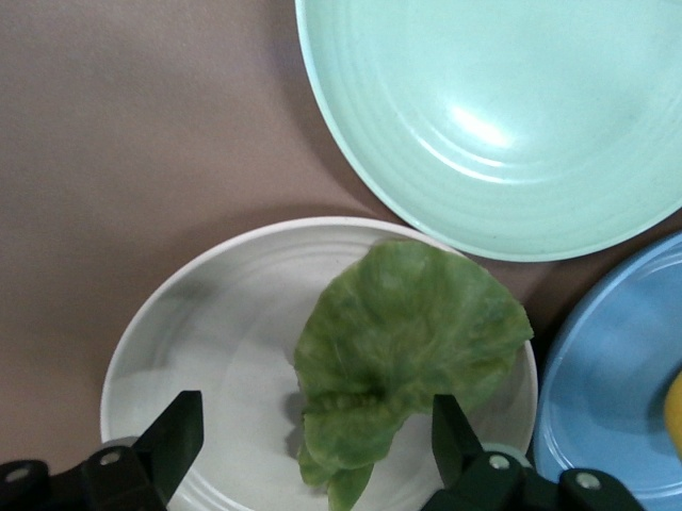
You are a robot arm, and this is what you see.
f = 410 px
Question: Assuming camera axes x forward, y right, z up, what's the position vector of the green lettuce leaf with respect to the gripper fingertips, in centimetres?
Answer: [1.2, 4.1, 3.5]

